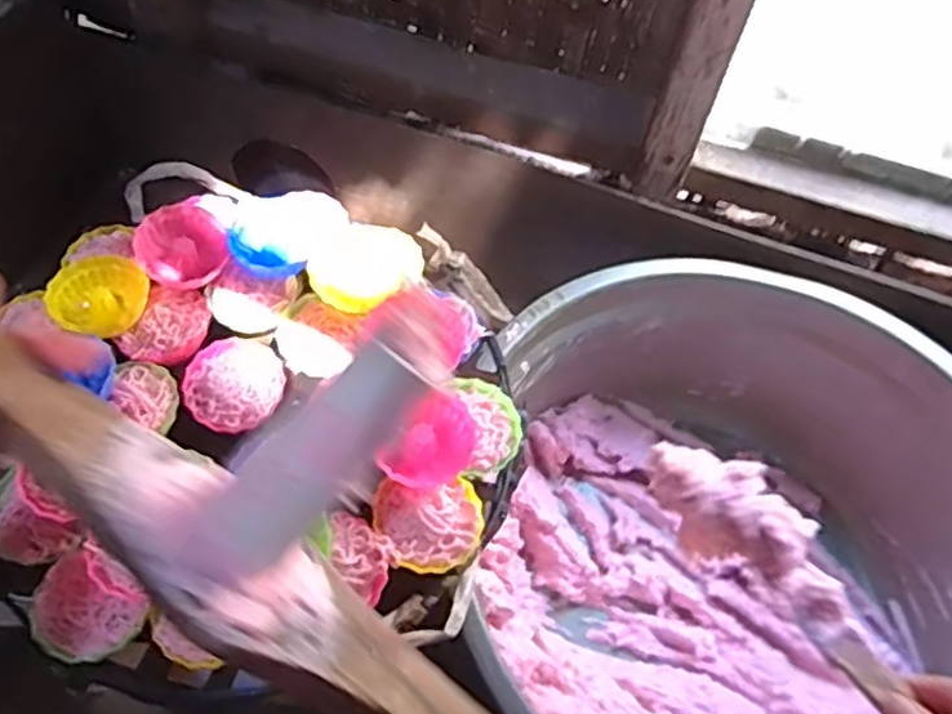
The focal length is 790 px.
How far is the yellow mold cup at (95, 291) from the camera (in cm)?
51.2
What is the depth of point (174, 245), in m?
0.52
